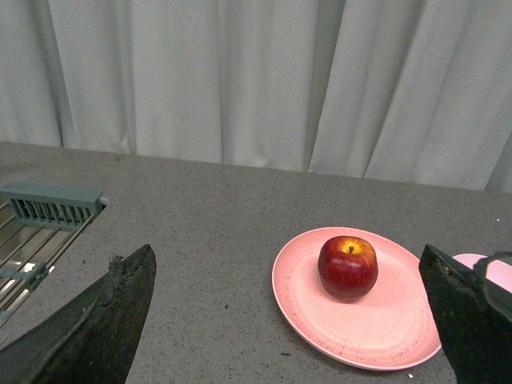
The forward offset of the apple from the gripper's fingertips along the tool axis is 0.224 meters.
The left-right offset of the apple with respect to the end effector is 0.104 meters to the right.
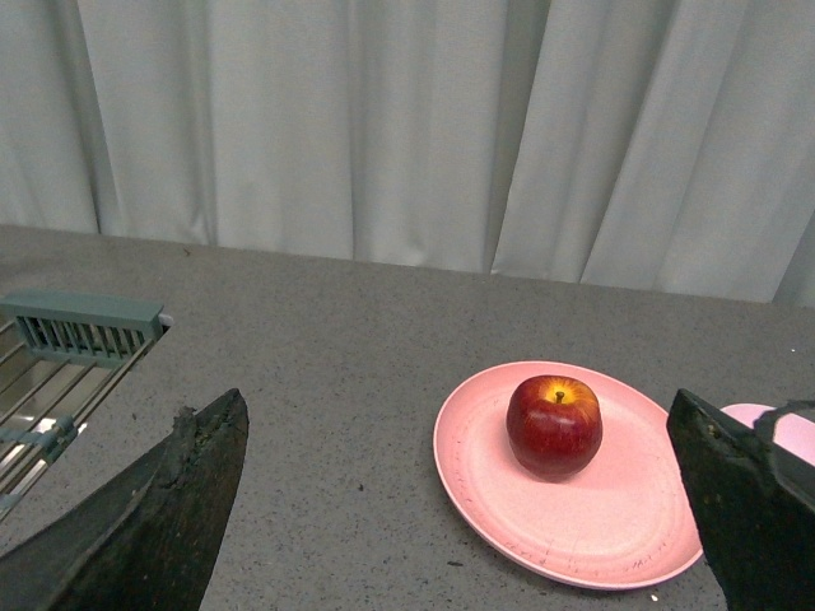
The forward offset of the apple from the gripper's fingertips along the tool axis is 0.223 meters.
The left-right offset of the apple with respect to the end effector is 0.104 meters to the right.
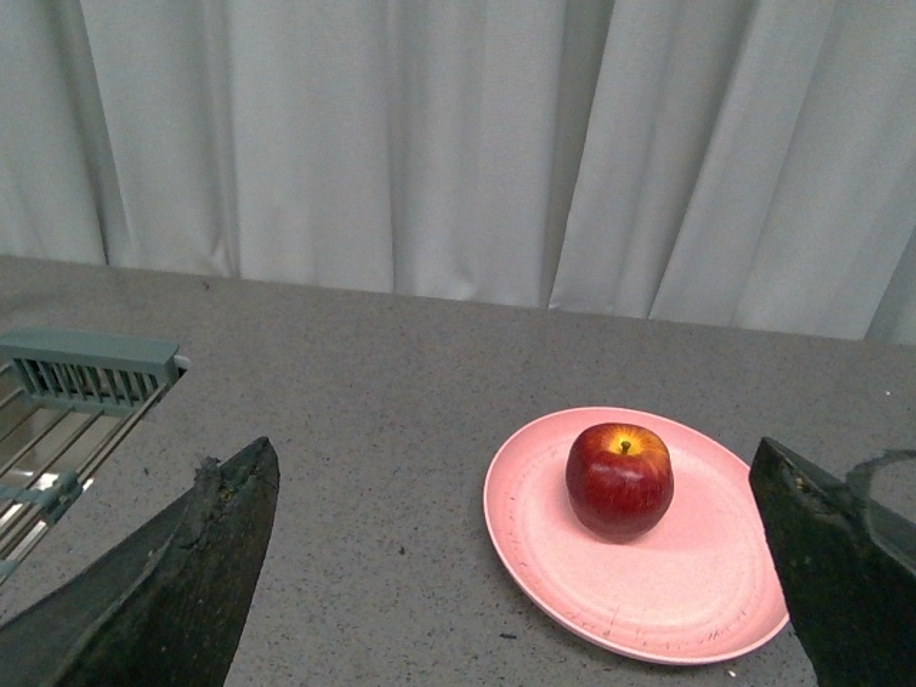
The forward offset of the apple from the gripper's fingertips along the tool axis is 0.223 meters.
The left-right offset of the apple with respect to the end effector is 0.102 meters to the right.
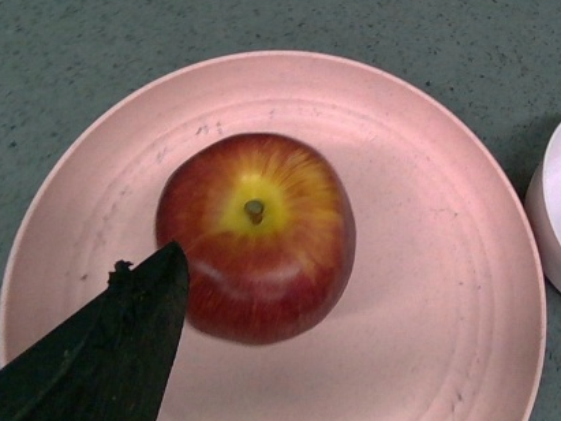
The forward offset of the apple from the gripper's fingertips along the tool axis is 0.075 meters.
The left-right offset of the apple with respect to the end effector is 0.045 meters to the left.
